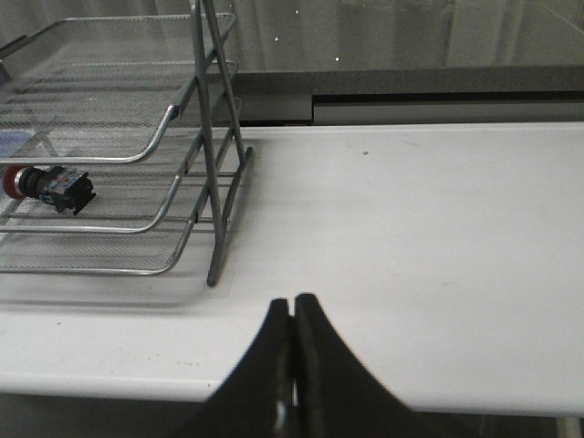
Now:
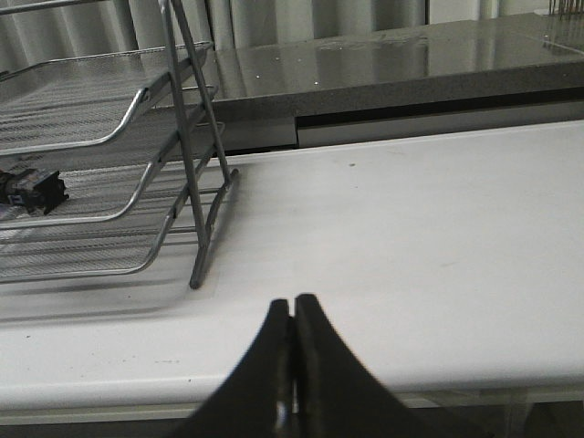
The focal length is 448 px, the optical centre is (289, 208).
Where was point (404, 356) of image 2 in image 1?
[401, 379]
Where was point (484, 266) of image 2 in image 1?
[481, 290]
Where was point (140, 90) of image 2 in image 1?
[169, 106]
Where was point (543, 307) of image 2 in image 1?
[529, 341]
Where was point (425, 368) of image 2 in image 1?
[418, 393]
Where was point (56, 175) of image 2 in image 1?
[84, 176]
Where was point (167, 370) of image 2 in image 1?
[189, 371]
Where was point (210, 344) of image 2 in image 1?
[227, 348]
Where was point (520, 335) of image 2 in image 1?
[505, 368]
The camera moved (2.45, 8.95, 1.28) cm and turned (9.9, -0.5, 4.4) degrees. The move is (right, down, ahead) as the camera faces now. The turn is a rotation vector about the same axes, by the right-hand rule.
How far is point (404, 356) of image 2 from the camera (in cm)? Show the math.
Same point in image 1: (401, 379)
Lens distortion: small
Without the rotation = (401, 379) rotated by (-9.9, 0.5, -4.4) degrees = (432, 465)
Shift in y = 465 − 356 = 109 px
Pixels from centre = 465 − 208 = 257 px
Depth = (focal length × move down − pixels from centre × move ahead) / shift = (448 × 8.95 − 257 × 1.28) / 109 = (4009.6 − 328.96) / 109 = 3680.64 / 109 = 33.8 cm
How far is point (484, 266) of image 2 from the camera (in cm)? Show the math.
Same point in image 1: (481, 290)
Lens distortion: small
Without the rotation = (481, 290) rotated by (-9.9, 0.5, -4.4) degrees = (504, 358)
Shift in y = 358 − 266 = 92 px
Pixels from centre = 358 − 208 = 150 px
Depth = (focal length × move down − pixels from centre × move ahead) / shift = (448 × 8.95 − 150 × 1.28) / 92 = (4009.6 − 192) / 92 = 3817.6 / 92 = 41.5 cm
